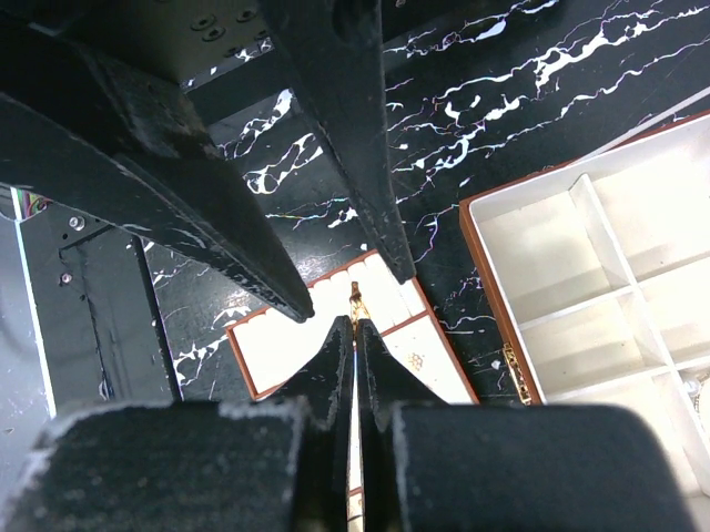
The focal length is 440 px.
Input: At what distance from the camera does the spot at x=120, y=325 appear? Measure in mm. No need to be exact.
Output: ~398mm
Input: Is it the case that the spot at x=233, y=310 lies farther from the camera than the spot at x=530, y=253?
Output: Yes
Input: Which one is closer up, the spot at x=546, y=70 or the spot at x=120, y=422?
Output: The spot at x=120, y=422
